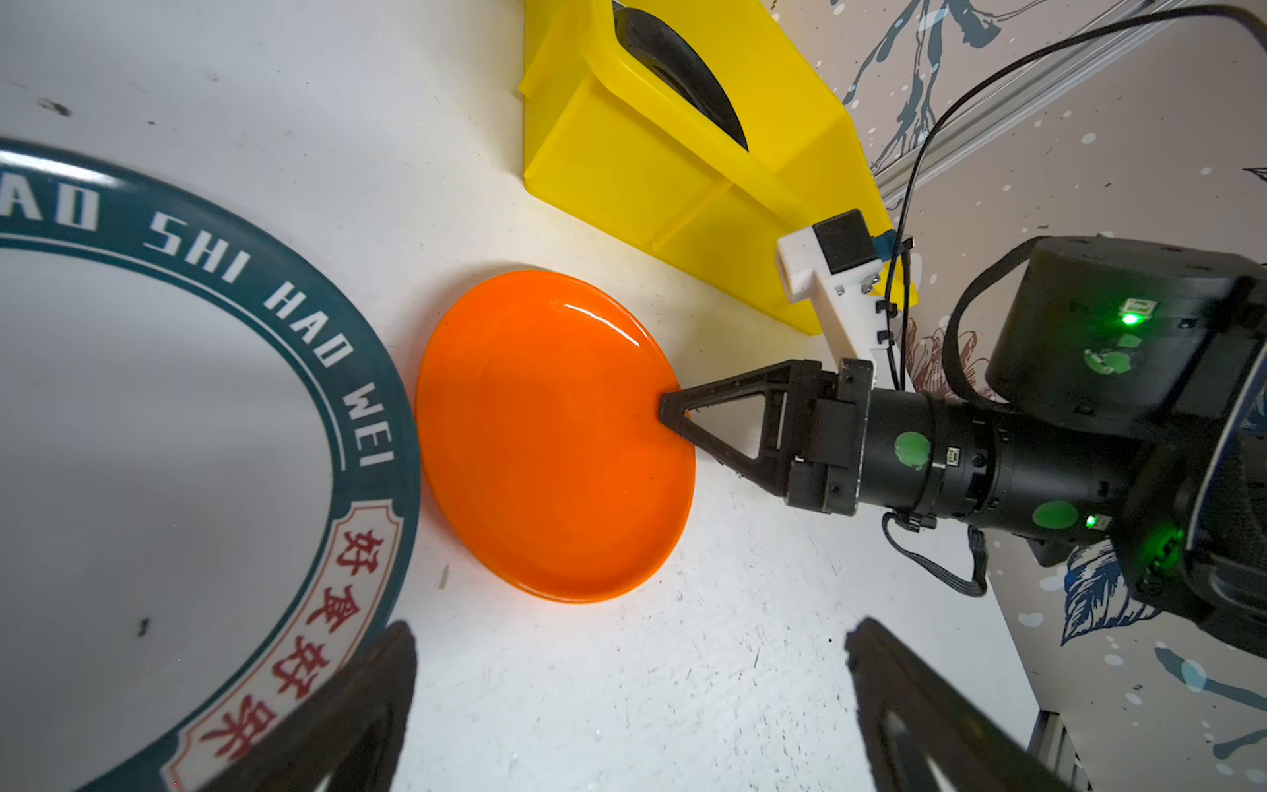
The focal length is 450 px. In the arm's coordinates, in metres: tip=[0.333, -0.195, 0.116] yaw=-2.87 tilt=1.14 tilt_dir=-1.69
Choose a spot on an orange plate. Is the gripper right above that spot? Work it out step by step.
Orange plate: at (561, 476)
Where the gripper would land: (451, 649)
Error right in the picture ≈ 0.036 m
Error up in the picture ≈ 0.068 m
Picture right, in the arm's axes = (cos(yaw), sin(yaw)) = (cos(-2.87), sin(-2.87)) = (-0.963, -0.268)
Picture up, in the arm's axes = (-sin(yaw), cos(yaw)) = (0.268, -0.963)
Move = error right × picture right + error up × picture up = 0.036 × (-0.963, -0.268) + 0.068 × (0.268, -0.963) = (-0.016, -0.075) m
Goal = tip + move = (0.333, -0.195) + (-0.016, -0.075) = (0.317, -0.270) m
Length of the move = √((-0.016)² + (-0.075)²) = 0.077 m
Lined up (within 0.02 m)? 0.077 ≥ 0.02, so no
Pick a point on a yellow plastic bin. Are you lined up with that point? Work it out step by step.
Yellow plastic bin: at (627, 158)
Where the gripper would land: (451, 649)
Error right in the picture ≈ 0.026 m
Error up in the picture ≈ 0.220 m
Picture right, in the arm's axes = (cos(yaw), sin(yaw)) = (cos(-2.87), sin(-2.87)) = (-0.963, -0.268)
Picture up, in the arm's axes = (-sin(yaw), cos(yaw)) = (0.268, -0.963)
Move = error right × picture right + error up × picture up = 0.026 × (-0.963, -0.268) + 0.220 × (0.268, -0.963) = (0.034, -0.219) m
Goal = tip + move = (0.333, -0.195) + (0.034, -0.219) = (0.367, -0.414) m
Length of the move = √(0.034² + (-0.219)²) = 0.222 m
Lined up (within 0.02 m)? 0.222 ≥ 0.02, so no
